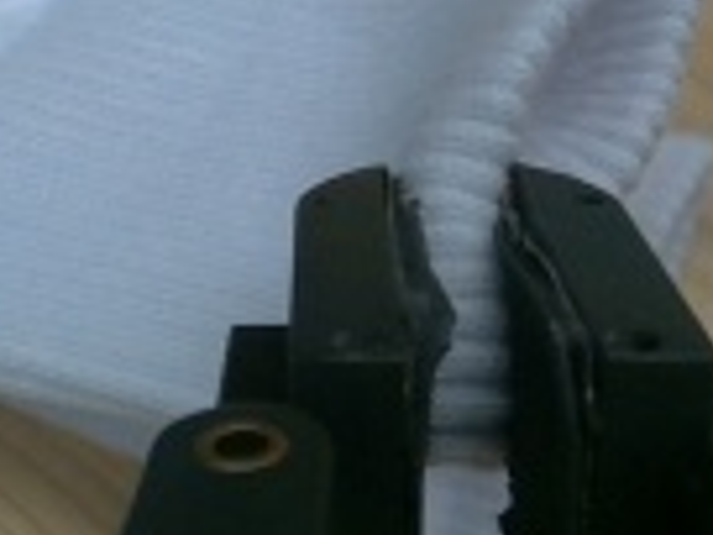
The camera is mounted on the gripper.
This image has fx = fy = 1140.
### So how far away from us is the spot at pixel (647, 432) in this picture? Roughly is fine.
~0.07 metres

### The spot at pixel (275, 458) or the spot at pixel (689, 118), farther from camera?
The spot at pixel (689, 118)

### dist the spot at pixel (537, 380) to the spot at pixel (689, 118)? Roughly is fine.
~0.11 metres

